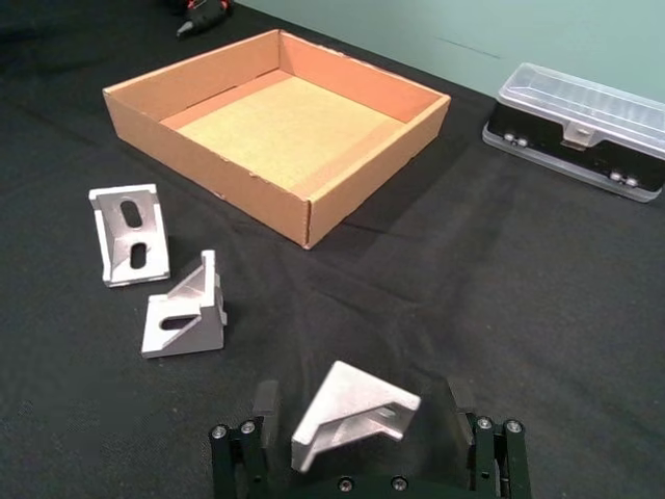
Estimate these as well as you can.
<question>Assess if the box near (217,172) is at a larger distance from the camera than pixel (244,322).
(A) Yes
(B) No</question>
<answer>A</answer>
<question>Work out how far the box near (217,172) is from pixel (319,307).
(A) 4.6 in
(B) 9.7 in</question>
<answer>A</answer>
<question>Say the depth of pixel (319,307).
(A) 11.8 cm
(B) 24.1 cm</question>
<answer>B</answer>
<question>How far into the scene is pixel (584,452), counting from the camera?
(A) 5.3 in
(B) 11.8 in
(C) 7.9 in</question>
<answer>C</answer>
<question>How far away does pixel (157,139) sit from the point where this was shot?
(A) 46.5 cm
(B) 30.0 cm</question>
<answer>B</answer>
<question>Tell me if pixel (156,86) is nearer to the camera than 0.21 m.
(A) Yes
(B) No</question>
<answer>B</answer>
